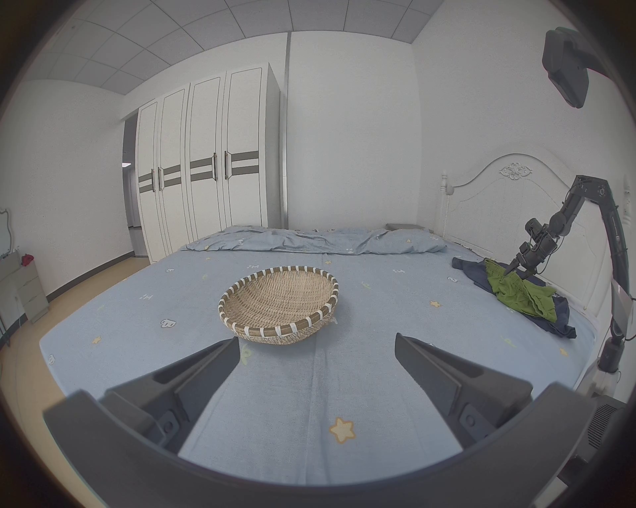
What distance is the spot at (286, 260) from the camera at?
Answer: 776 millimetres
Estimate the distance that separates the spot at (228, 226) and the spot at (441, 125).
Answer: 2175 millimetres
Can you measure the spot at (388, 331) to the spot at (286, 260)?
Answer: 545 millimetres
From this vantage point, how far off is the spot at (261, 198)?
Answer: 1327 millimetres
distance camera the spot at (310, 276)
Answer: 488 millimetres
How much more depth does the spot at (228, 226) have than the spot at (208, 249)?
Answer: 483 millimetres
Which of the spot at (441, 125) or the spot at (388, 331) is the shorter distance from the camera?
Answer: the spot at (388, 331)
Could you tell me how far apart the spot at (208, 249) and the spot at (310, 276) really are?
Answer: 762 millimetres
